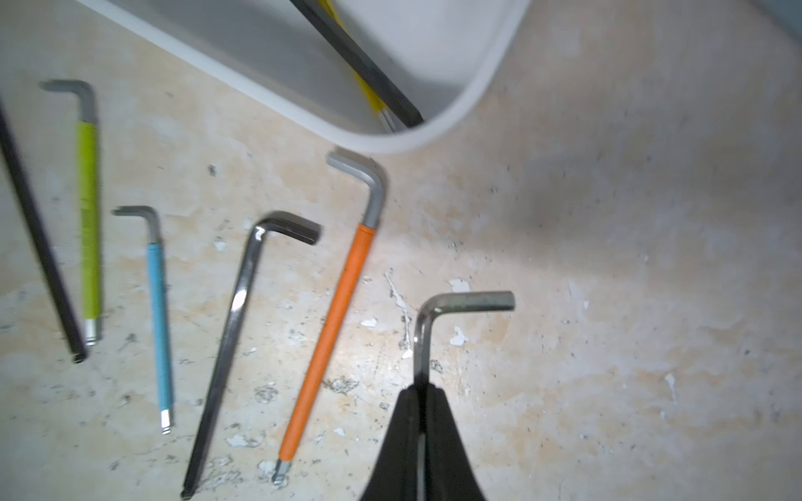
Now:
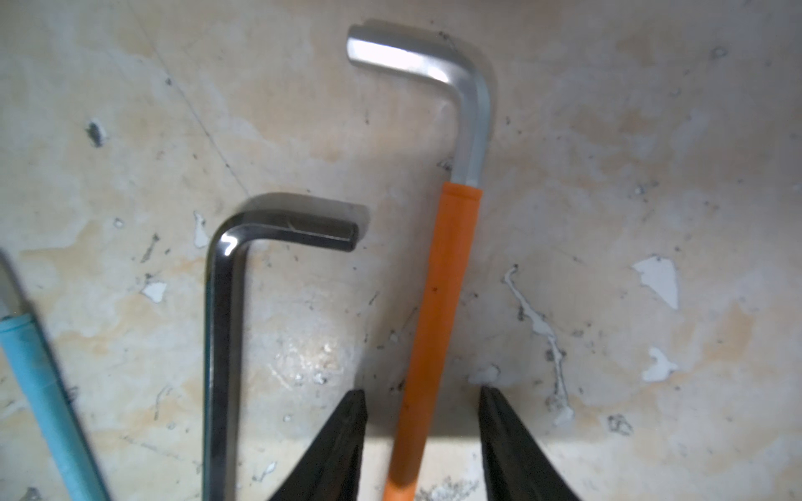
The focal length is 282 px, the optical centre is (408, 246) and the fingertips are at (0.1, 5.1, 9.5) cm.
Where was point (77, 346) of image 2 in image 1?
[176, 264]
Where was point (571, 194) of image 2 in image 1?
[421, 240]
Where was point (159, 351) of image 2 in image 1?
[214, 275]
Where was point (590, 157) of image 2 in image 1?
[431, 225]
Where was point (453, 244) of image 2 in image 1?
[357, 251]
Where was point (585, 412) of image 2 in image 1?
[419, 354]
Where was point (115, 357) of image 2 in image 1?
[193, 274]
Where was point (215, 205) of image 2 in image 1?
[257, 211]
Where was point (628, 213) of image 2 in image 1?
[447, 255]
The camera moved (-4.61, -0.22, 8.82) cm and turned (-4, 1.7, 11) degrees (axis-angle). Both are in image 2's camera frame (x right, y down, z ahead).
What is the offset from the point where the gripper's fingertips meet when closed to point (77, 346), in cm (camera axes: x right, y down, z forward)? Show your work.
In image 1: (176, 264)
Lens distortion: small
Corrected for the turn = (176, 264) rotated by (4, -1.7, -11) degrees = (170, 290)
Shift in x = 170 − 77 = 93 px
Pixels from centre = 170 − 408 = -238 px
Depth = (focal length × move right − pixels from centre × move ahead) / shift = (282 × (-4.61) − (-238) × 8.82) / 93 = (-1300.02 − (-2099.16)) / 93 = 799.14 / 93 = 8.6 cm
Right of the camera = (x − centre x) × depth / focal length = (77 − 408) × 8.6 / 282 = -10.1 cm
Down from the camera = (y − centre y) × depth / focal length = (346 − 246) × 8.6 / 282 = 3.0 cm
Offset = (right, down, depth) − fingertips = (-10.1, 3.0, 8.6) − (0.1, 5.1, 9.5) = (-10.2, -2.1, -0.9) cm
Is that point where the fingertips would close? no
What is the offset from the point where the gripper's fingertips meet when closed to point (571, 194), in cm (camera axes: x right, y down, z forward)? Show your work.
In image 1: (421, 240)
Lens distortion: small
Corrected for the turn = (421, 240) rotated by (4, -1.7, -11) degrees = (409, 219)
Shift in x = 409 − 571 = -162 px
Pixels from centre = 409 − 408 = 1 px
Depth = (focal length × move right − pixels from centre × move ahead) / shift = (282 × (-4.61) − 1 × 8.82) / (-162) = (-1300.02 − 8.82) / (-162) = -1308.84 / (-162) = 8.1 cm
Right of the camera = (x − centre x) × depth / focal length = (571 − 408) × 8.1 / 282 = 4.7 cm
Down from the camera = (y − centre y) × depth / focal length = (194 − 246) × 8.1 / 282 = -1.5 cm
Offset = (right, down, depth) − fingertips = (4.7, -1.5, 8.1) − (0.1, 5.1, 9.5) = (4.6, -6.6, -1.4) cm
Is that point where the fingertips would close? no
